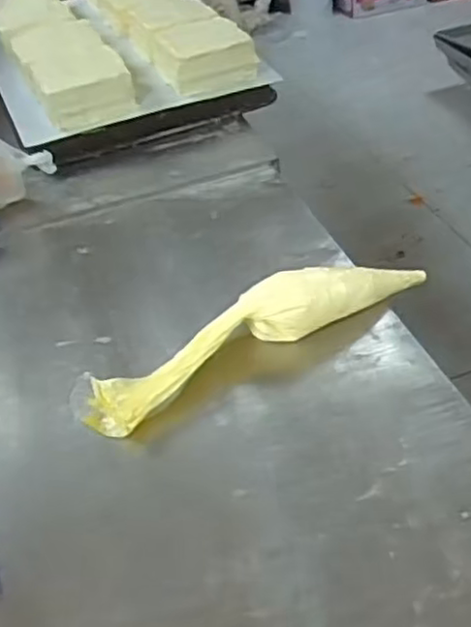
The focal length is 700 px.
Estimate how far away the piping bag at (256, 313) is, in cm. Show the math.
Opposite edges: (96, 432), (409, 270)
True span: about 34.6 cm
Span in the image = sqrt((409 - 96)^2 + (432 - 270)^2) = 352 px
Distance from the camera = focal length * true span / span in the image = 700 * 34.6 / 352 = 68.8 cm
